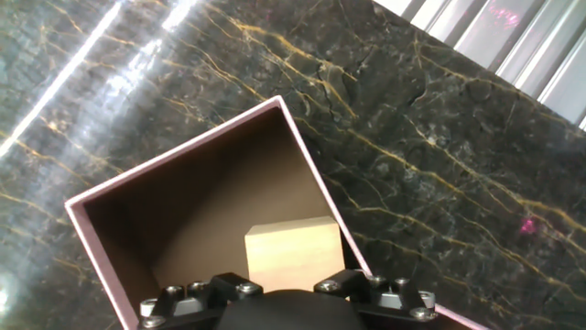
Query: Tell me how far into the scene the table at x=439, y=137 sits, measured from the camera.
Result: Roughly 12.7 in.
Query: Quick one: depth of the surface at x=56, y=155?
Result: Roughly 12.7 in.
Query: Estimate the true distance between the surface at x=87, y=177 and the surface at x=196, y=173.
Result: Roughly 3.3 in.
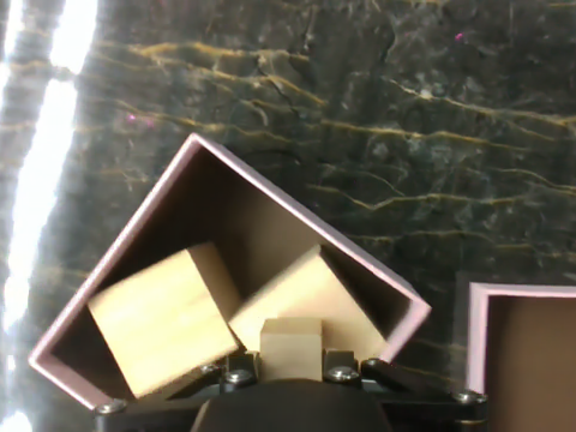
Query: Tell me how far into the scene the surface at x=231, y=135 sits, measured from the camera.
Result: Roughly 13.4 in.
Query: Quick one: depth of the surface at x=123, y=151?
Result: Roughly 13.6 in.
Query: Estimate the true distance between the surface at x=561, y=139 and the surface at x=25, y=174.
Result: Roughly 13.1 in.
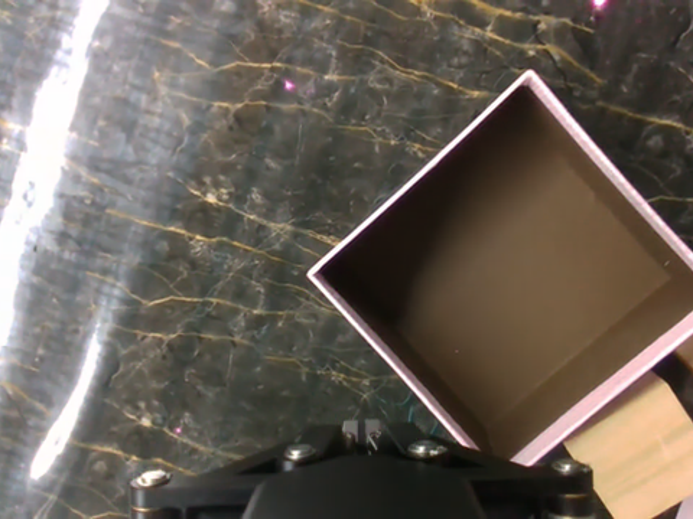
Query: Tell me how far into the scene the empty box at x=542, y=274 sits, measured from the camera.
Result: Roughly 14.8 in.
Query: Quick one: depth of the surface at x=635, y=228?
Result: Roughly 14.4 in.
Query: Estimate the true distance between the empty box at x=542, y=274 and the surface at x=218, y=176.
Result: Roughly 7.9 in.
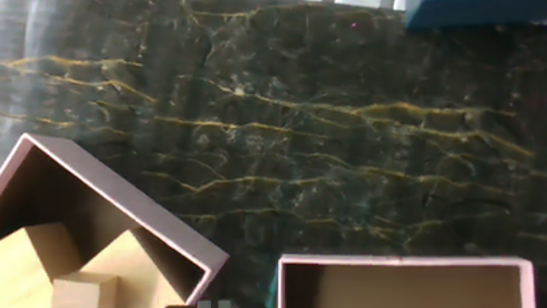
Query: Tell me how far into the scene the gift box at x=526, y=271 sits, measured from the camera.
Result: Roughly 15.6 in.
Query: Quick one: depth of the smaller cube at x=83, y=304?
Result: Roughly 13.6 in.
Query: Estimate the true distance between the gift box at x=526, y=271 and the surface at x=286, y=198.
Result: Roughly 6.2 in.
